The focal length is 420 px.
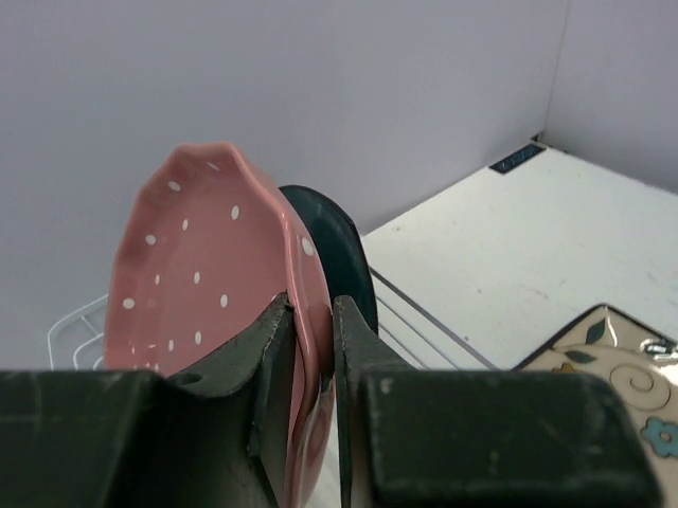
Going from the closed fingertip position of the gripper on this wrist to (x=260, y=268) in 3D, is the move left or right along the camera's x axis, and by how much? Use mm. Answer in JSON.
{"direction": "left", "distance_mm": 24}

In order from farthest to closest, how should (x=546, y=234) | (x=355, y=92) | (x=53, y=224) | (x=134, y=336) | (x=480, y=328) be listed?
(x=546, y=234), (x=355, y=92), (x=480, y=328), (x=53, y=224), (x=134, y=336)

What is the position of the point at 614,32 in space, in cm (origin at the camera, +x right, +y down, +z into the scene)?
(39.9, -31.8, 57.8)

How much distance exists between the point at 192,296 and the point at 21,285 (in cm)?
29.5

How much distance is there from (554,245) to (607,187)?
0.155 metres

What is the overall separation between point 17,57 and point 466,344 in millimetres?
480

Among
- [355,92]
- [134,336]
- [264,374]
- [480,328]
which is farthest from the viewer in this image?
[355,92]

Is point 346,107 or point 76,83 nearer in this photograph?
point 76,83

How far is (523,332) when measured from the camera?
1.487ft

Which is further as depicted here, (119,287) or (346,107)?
(346,107)

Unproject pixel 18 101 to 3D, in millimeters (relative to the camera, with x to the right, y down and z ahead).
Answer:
(-247, -124, 325)

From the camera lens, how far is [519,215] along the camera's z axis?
1.937 feet

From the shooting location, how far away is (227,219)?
7.61 inches

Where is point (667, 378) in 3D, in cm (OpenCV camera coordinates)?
(31.4, 11.2, 38.3)

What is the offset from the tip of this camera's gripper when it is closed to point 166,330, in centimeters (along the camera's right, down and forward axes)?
(-8.9, 2.5, 8.8)

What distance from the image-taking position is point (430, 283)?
526 mm

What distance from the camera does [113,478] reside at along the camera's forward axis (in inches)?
1.25

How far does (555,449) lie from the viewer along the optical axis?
0.031 metres

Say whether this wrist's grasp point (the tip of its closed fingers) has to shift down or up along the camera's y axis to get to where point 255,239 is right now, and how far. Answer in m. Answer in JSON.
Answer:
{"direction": "up", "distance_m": 0.024}

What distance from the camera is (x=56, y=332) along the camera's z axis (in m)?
0.443

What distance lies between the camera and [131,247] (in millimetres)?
251

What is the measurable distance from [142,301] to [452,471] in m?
0.255

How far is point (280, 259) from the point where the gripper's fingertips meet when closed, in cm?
2.6

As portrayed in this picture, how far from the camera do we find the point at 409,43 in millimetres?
501

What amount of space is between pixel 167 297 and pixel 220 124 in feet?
0.829

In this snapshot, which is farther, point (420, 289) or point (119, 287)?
point (420, 289)
